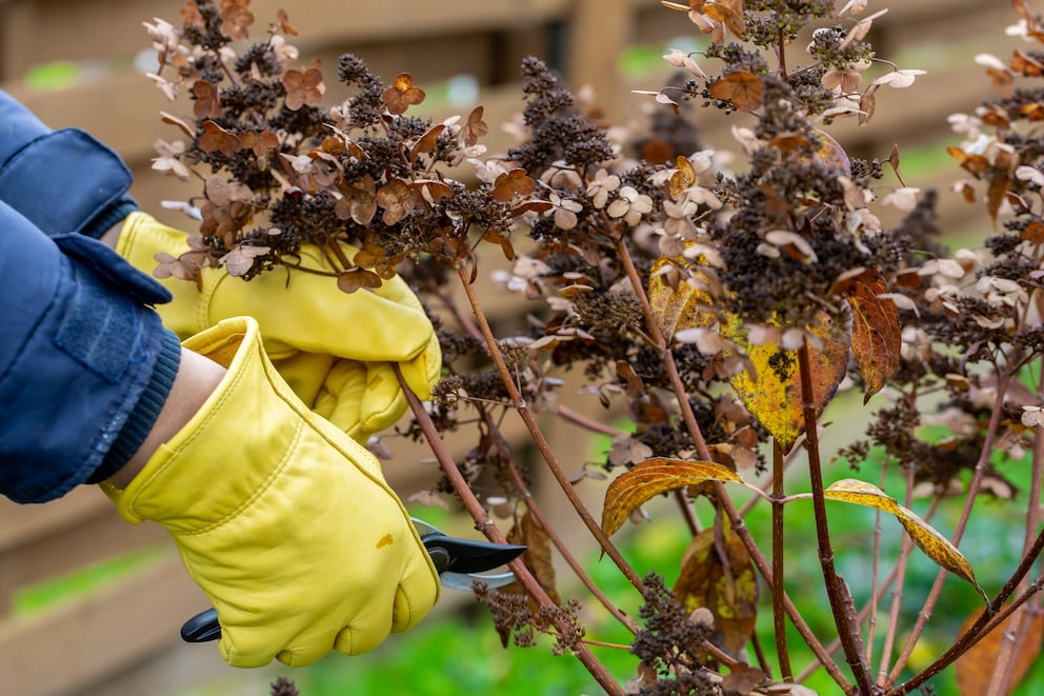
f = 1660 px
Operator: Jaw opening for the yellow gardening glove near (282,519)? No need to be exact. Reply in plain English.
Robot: The yellow gardening glove near (282,519) measures 12 cm across.
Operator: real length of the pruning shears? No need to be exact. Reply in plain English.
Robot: The maximum extent of the pruning shears is roughly 20 cm.
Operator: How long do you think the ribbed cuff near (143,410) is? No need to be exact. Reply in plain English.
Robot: The actual length of the ribbed cuff near (143,410) is close to 8 cm.
